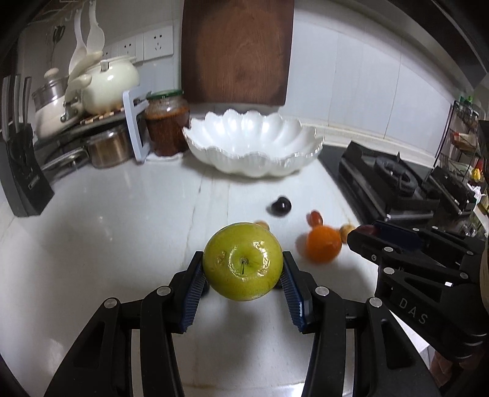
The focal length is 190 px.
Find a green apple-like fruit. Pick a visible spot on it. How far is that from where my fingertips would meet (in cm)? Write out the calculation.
Where the fingertips would meet: at (242, 256), depth ≈ 13.1 cm
Green apple-like fruit: at (243, 259), depth ≈ 9.3 cm
Forward = object depth - fingertip depth = 9.3 - 13.1 = -3.8 cm
Right of the fingertips ≈ 0.1 cm
Down from the fingertips ≈ -0.8 cm
Total distance = sqrt(forward^2 + right^2 + down^2) = sqrt((-3.8)^2 + 0.1^2 + (-0.8)^2) = 3.9 cm
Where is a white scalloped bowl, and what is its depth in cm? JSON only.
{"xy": [253, 145], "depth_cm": 43.0}
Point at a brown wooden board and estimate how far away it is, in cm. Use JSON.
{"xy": [241, 49], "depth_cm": 32.8}
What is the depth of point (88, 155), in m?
0.342
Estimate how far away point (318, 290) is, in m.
0.074
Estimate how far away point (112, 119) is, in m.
0.278
